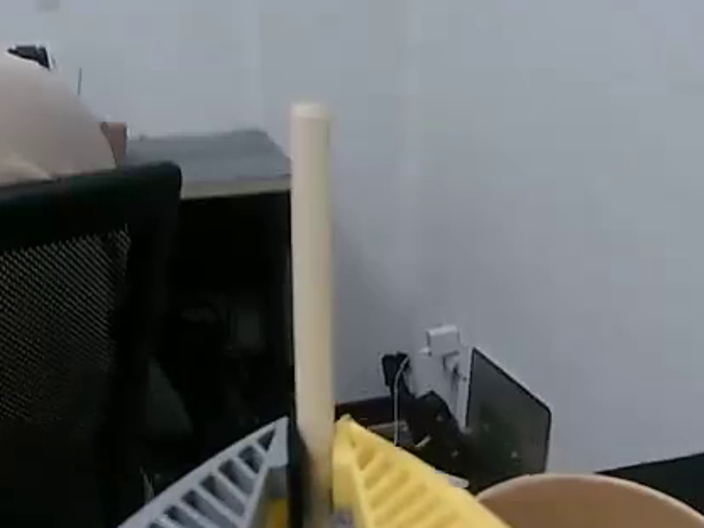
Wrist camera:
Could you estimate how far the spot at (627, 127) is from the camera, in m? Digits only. 1.157
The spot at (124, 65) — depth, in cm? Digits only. 197.8
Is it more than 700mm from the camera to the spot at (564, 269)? Yes
